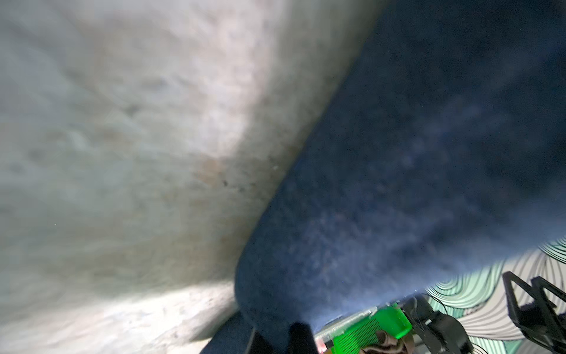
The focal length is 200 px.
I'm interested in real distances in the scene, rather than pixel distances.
The straight-line distance between point (187, 337) and point (154, 311) is fifty-eight millimetres.
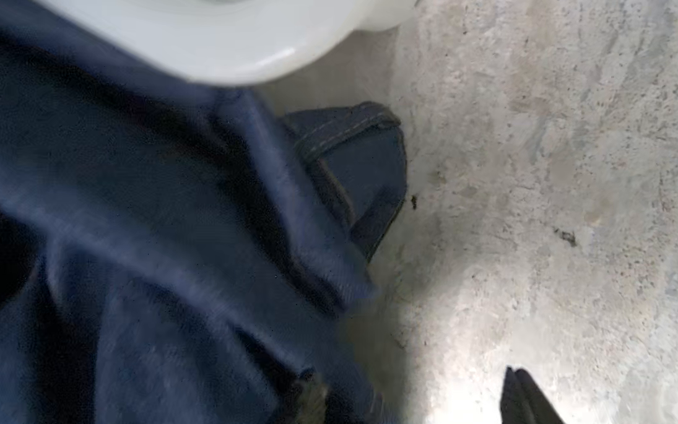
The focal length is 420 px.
The straight-line distance between point (343, 147) and point (631, 81) is one hundred seven millimetres.
